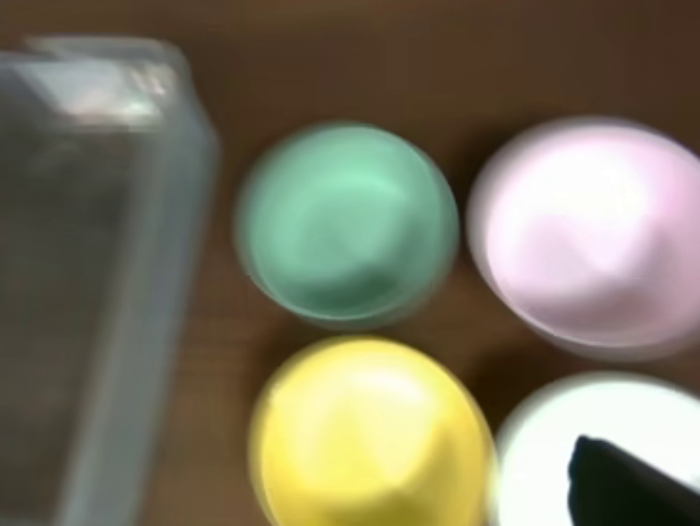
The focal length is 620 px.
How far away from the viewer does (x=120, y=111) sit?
0.43m

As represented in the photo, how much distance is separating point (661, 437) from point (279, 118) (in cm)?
31.2

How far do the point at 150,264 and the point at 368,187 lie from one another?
0.521ft

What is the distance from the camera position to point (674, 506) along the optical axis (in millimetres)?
80

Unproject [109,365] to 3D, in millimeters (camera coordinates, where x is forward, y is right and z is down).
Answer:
(313, -128, 55)

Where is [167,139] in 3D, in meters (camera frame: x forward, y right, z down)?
(0.348, -0.107, -0.072)

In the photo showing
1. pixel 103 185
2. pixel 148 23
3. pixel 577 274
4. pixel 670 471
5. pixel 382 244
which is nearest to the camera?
pixel 670 471

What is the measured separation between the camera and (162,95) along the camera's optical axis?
1.339 feet

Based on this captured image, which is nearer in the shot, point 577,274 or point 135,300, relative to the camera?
point 135,300

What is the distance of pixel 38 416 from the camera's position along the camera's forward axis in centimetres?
41.2

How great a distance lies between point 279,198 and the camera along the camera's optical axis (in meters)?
0.41

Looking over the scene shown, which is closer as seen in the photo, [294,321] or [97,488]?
[97,488]

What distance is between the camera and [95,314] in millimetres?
432

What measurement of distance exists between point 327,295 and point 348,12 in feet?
0.77

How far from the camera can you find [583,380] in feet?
1.13

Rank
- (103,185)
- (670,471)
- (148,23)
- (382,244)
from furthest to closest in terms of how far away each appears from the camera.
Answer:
1. (148,23)
2. (103,185)
3. (382,244)
4. (670,471)

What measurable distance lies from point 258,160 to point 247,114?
0.04 meters

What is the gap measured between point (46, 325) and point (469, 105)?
1.138 feet

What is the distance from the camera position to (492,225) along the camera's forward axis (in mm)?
384

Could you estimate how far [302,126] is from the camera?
459 mm

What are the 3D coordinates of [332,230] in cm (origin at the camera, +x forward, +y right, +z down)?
(42.2, -1.3, -2.2)

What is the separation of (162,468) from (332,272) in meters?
0.17

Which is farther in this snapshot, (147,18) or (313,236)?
(147,18)
